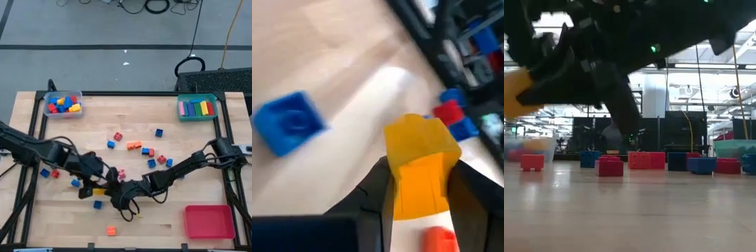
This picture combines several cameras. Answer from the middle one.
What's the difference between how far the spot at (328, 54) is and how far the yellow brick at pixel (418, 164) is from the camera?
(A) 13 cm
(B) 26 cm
A
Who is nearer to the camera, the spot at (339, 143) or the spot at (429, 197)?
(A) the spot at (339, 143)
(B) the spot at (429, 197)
B
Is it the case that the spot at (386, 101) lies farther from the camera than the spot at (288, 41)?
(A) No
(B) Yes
B
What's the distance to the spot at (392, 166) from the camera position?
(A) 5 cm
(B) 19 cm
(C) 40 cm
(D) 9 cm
D
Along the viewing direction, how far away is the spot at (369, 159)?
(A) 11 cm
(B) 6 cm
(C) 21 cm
C
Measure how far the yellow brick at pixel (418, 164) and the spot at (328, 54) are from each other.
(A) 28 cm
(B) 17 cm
B
